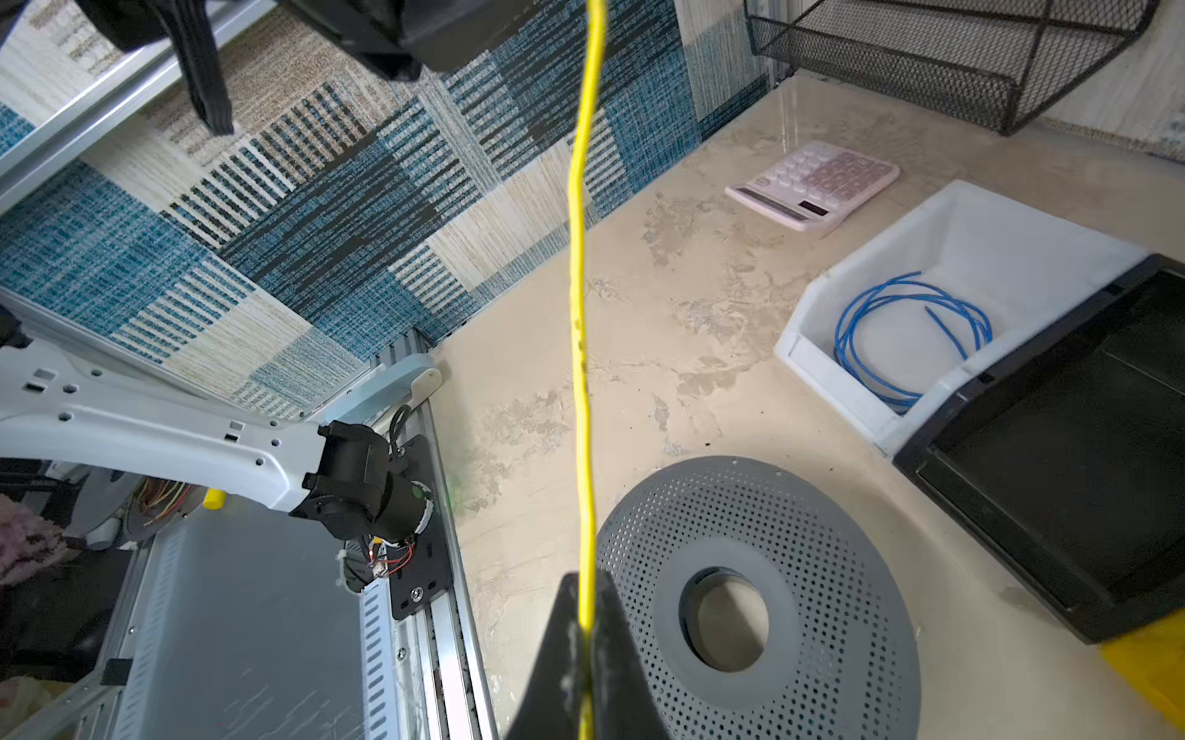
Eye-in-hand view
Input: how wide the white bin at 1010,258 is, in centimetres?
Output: The width across the white bin at 1010,258 works out to 12.7cm.
